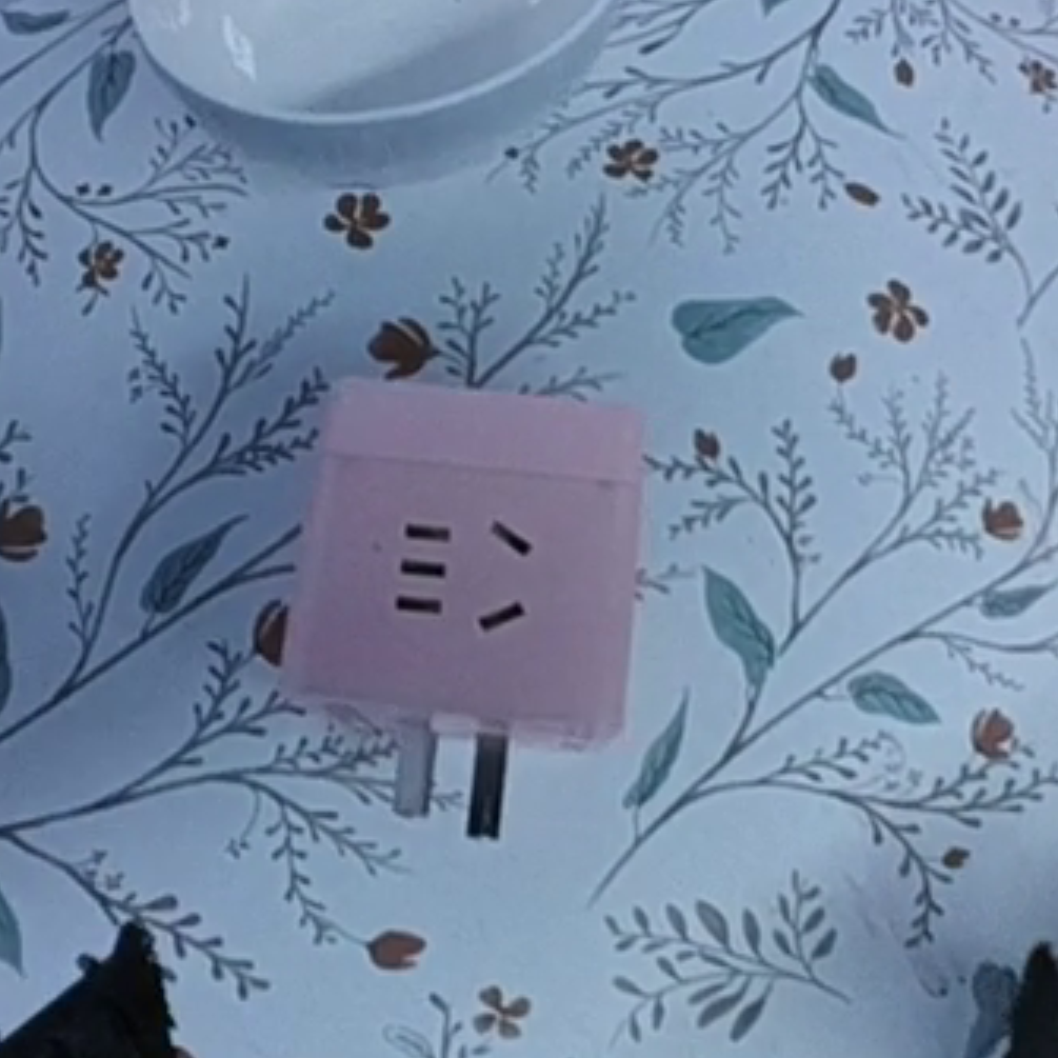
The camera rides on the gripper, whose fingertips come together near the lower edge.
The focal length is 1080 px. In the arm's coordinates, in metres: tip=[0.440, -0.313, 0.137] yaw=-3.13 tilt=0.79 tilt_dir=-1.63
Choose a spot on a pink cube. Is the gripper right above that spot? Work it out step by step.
Pink cube: pixel (465, 589)
Spot straight below the gripper: (547, 931)
Gap right in the image ≈ -0.016 m
Gap up in the image ≈ 0.061 m
Image right, in the arm's axes = (cos(yaw), sin(yaw)) = (cos(-3.13), sin(-3.13)) = (-1.000, -0.012)
Image up, in the arm's axes = (-sin(yaw), cos(yaw)) = (0.012, -1.000)
Move = gap right × image right + gap up × image up = -0.016 × (-1.000, -0.012) + 0.061 × (0.012, -1.000) = (0.017, -0.061) m
Target = tip + move = (0.440, -0.313) + (0.017, -0.061) = (0.457, -0.374) m
Length of the move = √(0.017² + (-0.061)²) = 0.063 m
Lined up (within 0.02 m)? 0.063 ≥ 0.02, so no
